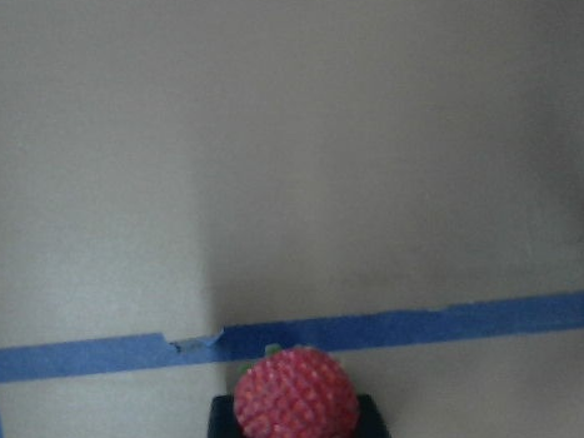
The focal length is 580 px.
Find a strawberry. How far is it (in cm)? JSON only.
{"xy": [294, 397], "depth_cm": 13.4}
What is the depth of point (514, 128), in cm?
14.2
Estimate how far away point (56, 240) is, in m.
0.15
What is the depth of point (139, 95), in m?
0.14
